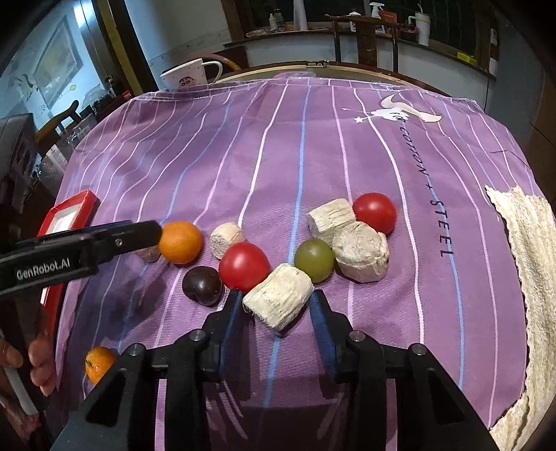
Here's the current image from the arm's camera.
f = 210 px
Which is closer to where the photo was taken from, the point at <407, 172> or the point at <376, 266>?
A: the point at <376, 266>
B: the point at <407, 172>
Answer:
A
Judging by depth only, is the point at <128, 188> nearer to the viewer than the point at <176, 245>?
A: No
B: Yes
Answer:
A
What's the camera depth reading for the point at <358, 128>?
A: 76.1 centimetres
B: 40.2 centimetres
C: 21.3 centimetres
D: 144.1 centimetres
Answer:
C
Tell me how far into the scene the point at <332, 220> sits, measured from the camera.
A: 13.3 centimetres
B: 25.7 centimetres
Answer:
A
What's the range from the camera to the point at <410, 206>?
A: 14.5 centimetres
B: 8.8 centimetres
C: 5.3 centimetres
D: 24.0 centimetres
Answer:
A
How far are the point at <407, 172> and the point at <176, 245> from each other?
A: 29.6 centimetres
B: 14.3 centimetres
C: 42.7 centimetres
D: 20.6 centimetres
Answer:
D
